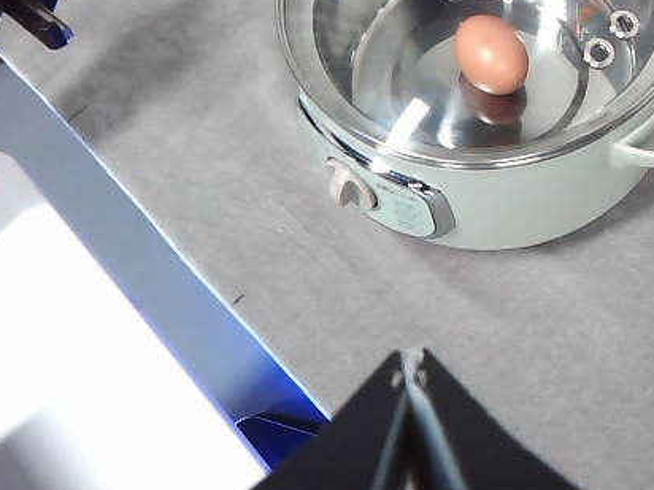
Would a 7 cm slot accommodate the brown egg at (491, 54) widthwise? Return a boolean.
True
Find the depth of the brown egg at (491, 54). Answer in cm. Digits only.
45.8
